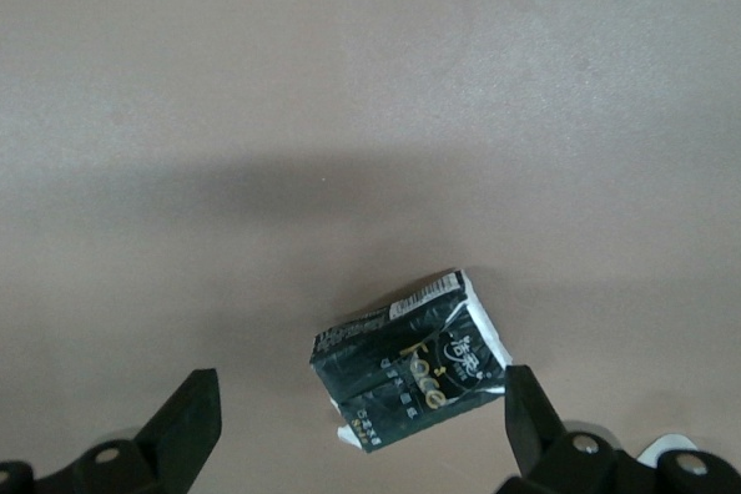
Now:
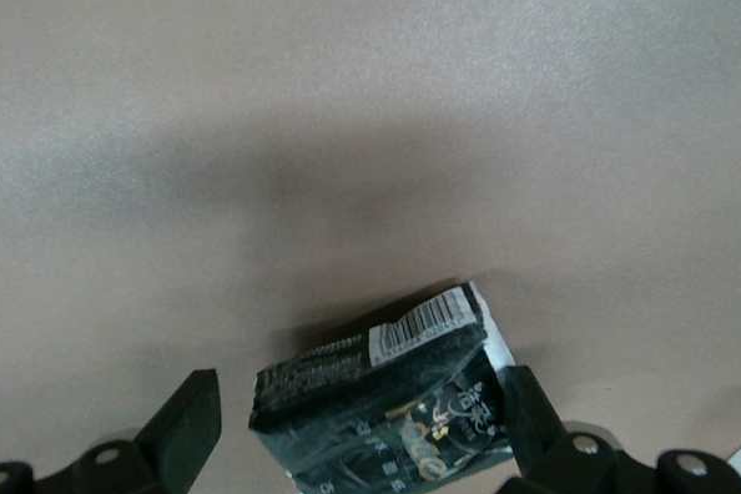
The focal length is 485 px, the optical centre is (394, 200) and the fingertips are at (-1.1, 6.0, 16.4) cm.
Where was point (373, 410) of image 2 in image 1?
[391, 349]
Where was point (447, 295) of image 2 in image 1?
[444, 277]
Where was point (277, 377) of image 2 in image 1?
[328, 334]
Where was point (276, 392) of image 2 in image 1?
[327, 341]
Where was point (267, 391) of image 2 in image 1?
[322, 342]
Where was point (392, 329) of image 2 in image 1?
[405, 300]
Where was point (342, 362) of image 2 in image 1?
[372, 321]
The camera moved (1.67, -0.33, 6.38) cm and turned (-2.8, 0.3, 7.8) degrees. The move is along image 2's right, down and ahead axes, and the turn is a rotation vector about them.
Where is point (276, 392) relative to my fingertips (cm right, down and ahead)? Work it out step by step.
Same point in image 1: (327, 341)
Lens distortion: small
Corrected for the turn = (327, 341) rotated by (2.8, -0.3, -7.8) degrees = (343, 324)
Disparity in y = 324 − 392 = -68 px
Pixels from centre = 324 − 200 = 124 px
Depth = (focal length × move down − pixels from centre × move ahead) ÷ disparity = (485 × (-0.33) − 124 × 6.38) ÷ (-68) = (-160.05 − 791.12) ÷ (-68) = -951.17 ÷ (-68) = 14.0 cm
Right of the camera = (x − centre x) × depth ÷ focal length = (276 − 394) × 14.0 ÷ 485 = -3.4 cm
Down from the camera = (y − centre y) × depth ÷ focal length = (392 − 200) × 14.0 ÷ 485 = 5.5 cm
Offset = (right, down, depth) − fingertips = (-3.4, 5.5, 14.0) − (-1.1, 6.0, 16.4) = (-2.3, -0.5, -2.4) cm
Between the fingers? maybe
